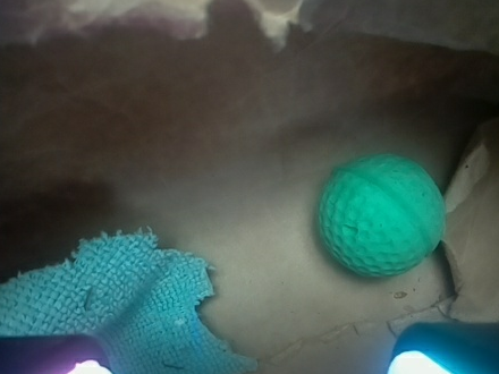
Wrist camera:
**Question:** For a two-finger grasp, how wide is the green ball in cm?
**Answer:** about 3.9 cm

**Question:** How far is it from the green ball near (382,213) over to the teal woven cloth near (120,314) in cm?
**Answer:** about 8.6 cm

